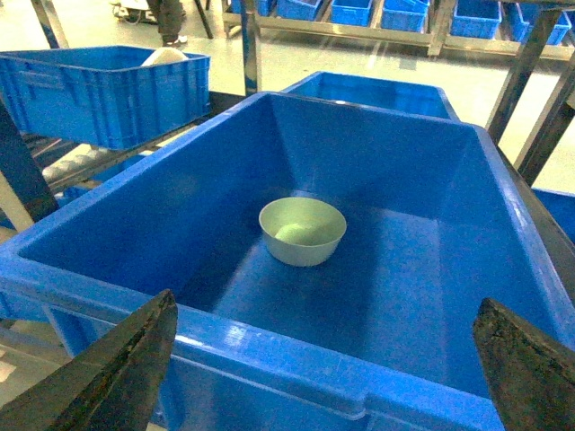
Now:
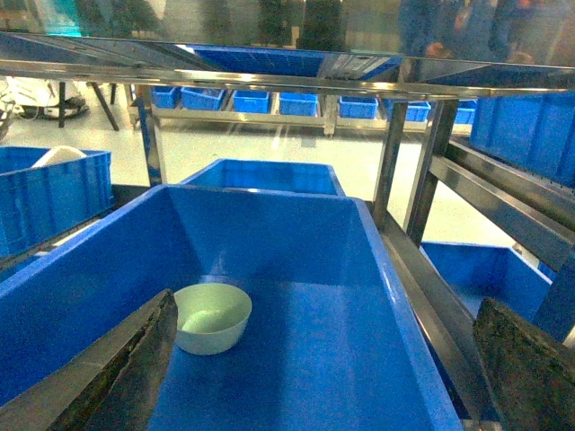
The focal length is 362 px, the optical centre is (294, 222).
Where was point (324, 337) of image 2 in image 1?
[416, 269]
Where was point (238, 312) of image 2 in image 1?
[331, 229]
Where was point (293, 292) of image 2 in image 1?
[386, 219]
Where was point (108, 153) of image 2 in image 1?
[207, 58]
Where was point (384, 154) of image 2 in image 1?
[508, 81]
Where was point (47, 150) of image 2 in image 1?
[152, 51]
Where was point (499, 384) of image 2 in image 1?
on the gripper
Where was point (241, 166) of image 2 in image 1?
[339, 81]
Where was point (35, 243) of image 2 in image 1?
[143, 141]
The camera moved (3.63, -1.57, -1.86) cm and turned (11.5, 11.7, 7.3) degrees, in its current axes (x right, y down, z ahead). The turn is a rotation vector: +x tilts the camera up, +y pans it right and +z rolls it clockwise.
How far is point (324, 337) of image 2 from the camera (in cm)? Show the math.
Match in image 1: (416, 269)
Lens distortion: small
With the camera's turn undone = (416, 269) rotated by (-11.5, -11.7, -7.3) degrees = (351, 330)
Parallax in x = 351 - 324 = 27 px
Pixels from centre = 351 - 294 = 57 px
Depth = (focal length × move right - pixels from centre × move ahead) / parallax = (362 × 3.63 - 57 × (-1.86)) / 27 = (1314.06 - (-106.02)) / 27 = 1420.08 / 27 = 52.6 cm
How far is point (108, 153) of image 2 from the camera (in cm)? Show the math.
Match in image 1: (207, 58)
Lens distortion: small
With the camera's turn undone = (207, 58) rotated by (-11.5, -11.7, -7.3) degrees = (116, 147)
Parallax in x = 116 - 108 = 8 px, too small to triangulate
Depth ≈ 100.0 cm
